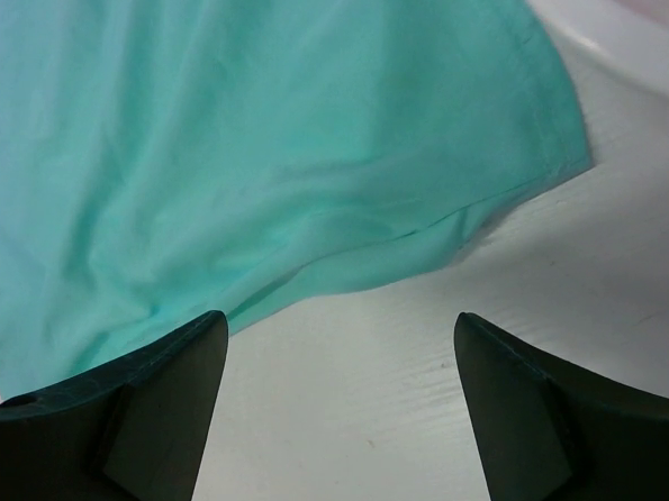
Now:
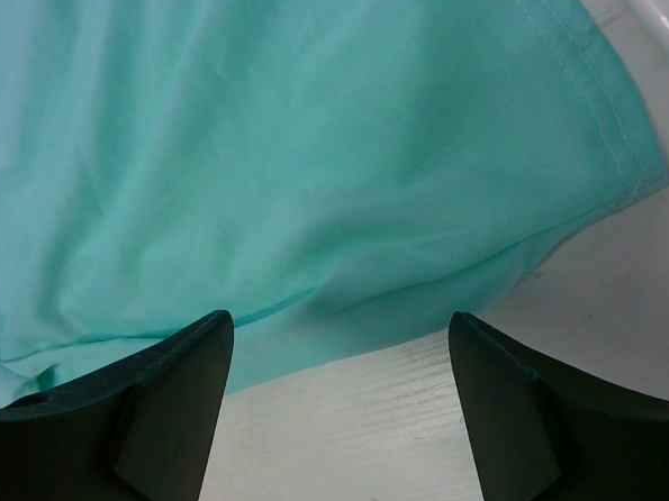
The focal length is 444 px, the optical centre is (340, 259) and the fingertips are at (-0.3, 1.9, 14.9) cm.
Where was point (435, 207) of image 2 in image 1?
[394, 180]
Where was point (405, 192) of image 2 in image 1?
[369, 167]
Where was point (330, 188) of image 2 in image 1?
[308, 162]
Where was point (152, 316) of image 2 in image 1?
[156, 270]
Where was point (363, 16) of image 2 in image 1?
[338, 11]
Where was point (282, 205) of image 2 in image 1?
[269, 175]
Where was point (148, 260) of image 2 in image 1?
[158, 221]
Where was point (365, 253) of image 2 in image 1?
[332, 216]
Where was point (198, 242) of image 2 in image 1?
[201, 206]
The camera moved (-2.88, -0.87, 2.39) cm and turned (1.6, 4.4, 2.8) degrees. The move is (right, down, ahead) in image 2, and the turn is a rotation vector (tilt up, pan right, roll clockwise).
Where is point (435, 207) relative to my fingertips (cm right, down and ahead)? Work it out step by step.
In image 1: (394, 180)
Lens distortion: small
Without the rotation = (394, 180) rotated by (-1.6, -4.4, -2.8) degrees = (356, 191)
Shift in x = 356 − 435 = -79 px
Pixels from centre = 356 − 340 = 16 px
Depth = (focal length × move right − pixels from centre × move ahead) ÷ shift = (444 × (-2.88) − 16 × 2.39) ÷ (-79) = (-1278.72 − 38.24) ÷ (-79) = -1316.96 ÷ (-79) = 16.7 cm
Right of the camera = (x − centre x) × depth ÷ focal length = (435 − 340) × 16.7 ÷ 444 = 3.6 cm
Down from the camera = (y − centre y) × depth ÷ focal length = (207 − 259) × 16.7 ÷ 444 = -2.0 cm
Offset = (right, down, depth) − fingertips = (3.6, -2.0, 16.7) − (-0.3, 1.9, 14.9) = (3.9, -3.9, 1.8) cm
If I closed now, would that point be between the fingertips? no
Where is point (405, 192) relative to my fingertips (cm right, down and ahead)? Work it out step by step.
In image 1: (369, 167)
Lens distortion: small
Without the rotation = (369, 167) rotated by (-1.6, -4.4, -2.8) degrees = (331, 180)
Shift in x = 331 − 405 = -74 px
Pixels from centre = 331 − 340 = -9 px
Depth = (focal length × move right − pixels from centre × move ahead) ÷ shift = (444 × (-2.88) − (-9) × 2.39) ÷ (-74) = (-1278.72 − (-21.51)) ÷ (-74) = -1257.21 ÷ (-74) = 17.0 cm
Right of the camera = (x − centre x) × depth ÷ focal length = (405 − 340) × 17.0 ÷ 444 = 2.5 cm
Down from the camera = (y − centre y) × depth ÷ focal length = (192 − 259) × 17.0 ÷ 444 = -2.6 cm
Offset = (right, down, depth) − fingertips = (2.5, -2.6, 17.0) − (-0.3, 1.9, 14.9) = (2.8, -4.5, 2.1) cm
If I closed now, would that point be between the fingertips? no
